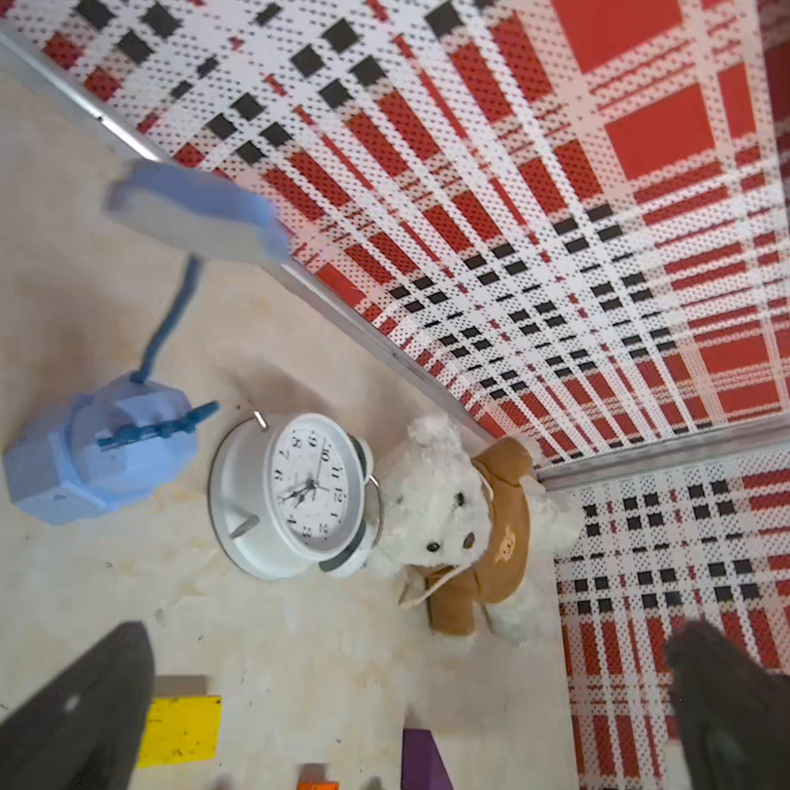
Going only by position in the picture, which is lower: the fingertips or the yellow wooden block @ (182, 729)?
the yellow wooden block @ (182, 729)

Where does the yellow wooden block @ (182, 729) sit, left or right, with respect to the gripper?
left

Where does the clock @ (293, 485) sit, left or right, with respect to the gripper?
left

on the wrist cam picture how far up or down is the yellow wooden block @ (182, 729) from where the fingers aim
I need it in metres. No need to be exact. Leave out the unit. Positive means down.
0.23

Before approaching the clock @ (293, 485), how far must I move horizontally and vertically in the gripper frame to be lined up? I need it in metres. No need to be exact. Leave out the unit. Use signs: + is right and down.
(-0.08, 0.17)

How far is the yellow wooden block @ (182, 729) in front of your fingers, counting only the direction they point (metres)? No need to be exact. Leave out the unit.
0.12

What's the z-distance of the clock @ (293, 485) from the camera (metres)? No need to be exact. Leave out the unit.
0.39

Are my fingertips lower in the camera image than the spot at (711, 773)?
no

